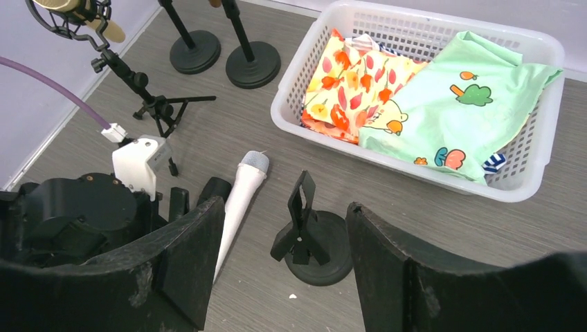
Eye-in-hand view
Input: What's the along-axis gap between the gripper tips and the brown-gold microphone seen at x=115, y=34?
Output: The brown-gold microphone seen at x=115, y=34: 0.342 meters.
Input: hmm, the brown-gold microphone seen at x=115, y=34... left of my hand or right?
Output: From what I can see, left.
